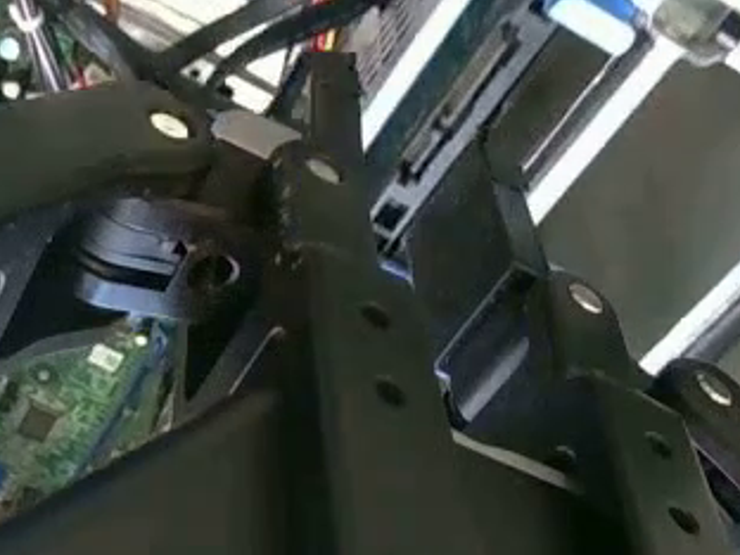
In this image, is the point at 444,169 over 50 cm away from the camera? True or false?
False.

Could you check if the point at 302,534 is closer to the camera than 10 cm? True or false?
True.

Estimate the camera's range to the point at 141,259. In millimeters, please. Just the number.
104

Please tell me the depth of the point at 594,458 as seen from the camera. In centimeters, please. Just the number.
9.4

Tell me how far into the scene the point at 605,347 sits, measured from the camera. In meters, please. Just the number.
0.117

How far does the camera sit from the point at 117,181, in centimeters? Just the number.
9.7

